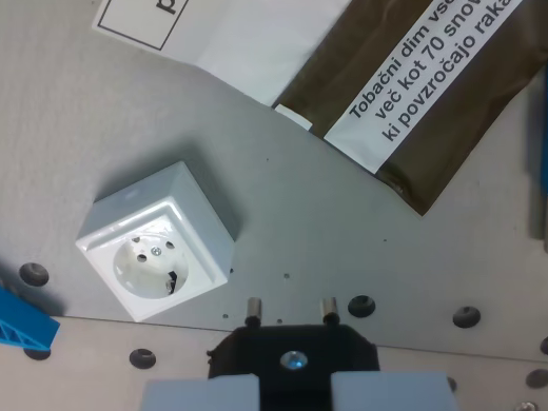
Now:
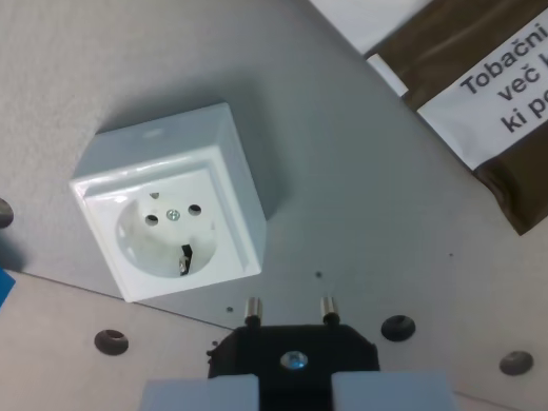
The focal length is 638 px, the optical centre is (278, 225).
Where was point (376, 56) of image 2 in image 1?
[280, 105]
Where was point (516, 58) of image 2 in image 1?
[383, 86]
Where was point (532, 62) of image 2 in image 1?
[394, 87]
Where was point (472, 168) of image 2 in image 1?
[373, 172]
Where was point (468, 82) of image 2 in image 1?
[354, 110]
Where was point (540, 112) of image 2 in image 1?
[407, 122]
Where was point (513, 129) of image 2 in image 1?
[392, 138]
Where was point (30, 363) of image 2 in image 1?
[84, 385]
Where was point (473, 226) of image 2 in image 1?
[395, 214]
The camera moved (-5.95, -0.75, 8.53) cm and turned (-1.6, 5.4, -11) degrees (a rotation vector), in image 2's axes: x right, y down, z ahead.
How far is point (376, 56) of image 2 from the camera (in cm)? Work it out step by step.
Match in image 1: (280, 105)
Lens distortion: small
With the camera's turn undone = (280, 105) rotated by (1.6, -5.4, 11) degrees = (245, 83)
Disparity in x = 245 − 376 = -131 px
Pixels from centre = 245 − 278 = -33 px
Depth = (focal length × move right − pixels from centre × move ahead) / disparity = (638 × (-5.95) − (-33) × 8.53) / (-131) = (-3796.1 − (-281.49)) / (-131) = -3514.61 / (-131) = 26.8 cm
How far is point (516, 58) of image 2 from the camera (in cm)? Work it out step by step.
Match in image 1: (383, 86)
Lens distortion: small
With the camera's turn undone = (383, 86) rotated by (1.6, -5.4, 11) degrees = (349, 86)
Disparity in x = 349 − 516 = -167 px
Pixels from centre = 349 − 278 = 71 px
Depth = (focal length × move right − pixels from centre × move ahead) / disparity = (638 × (-5.95) − 71 × 8.53) / (-167) = (-3796.1 − 605.63) / (-167) = -4401.73 / (-167) = 26.4 cm
